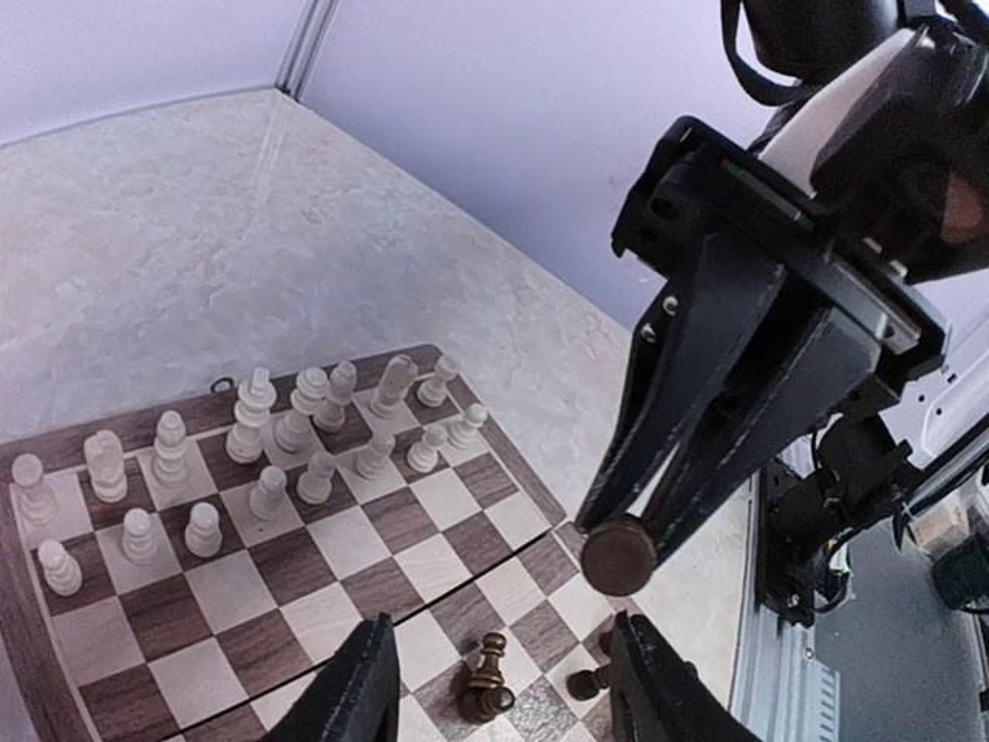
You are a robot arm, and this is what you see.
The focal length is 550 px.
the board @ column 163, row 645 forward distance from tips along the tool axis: 1.5 inches
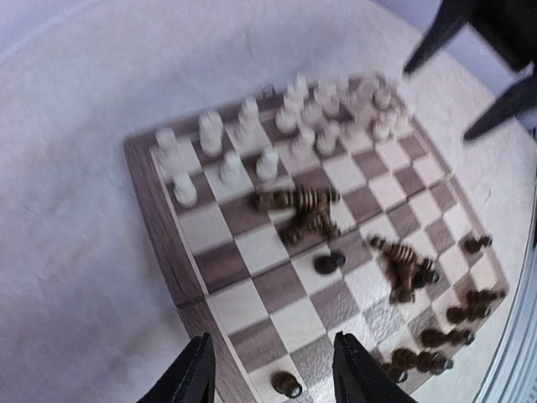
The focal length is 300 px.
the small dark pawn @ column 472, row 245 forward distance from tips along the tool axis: 5.0 inches
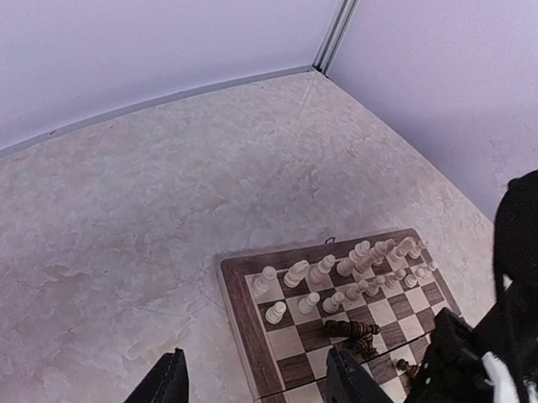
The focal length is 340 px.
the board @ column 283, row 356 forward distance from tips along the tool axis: 5.3 inches
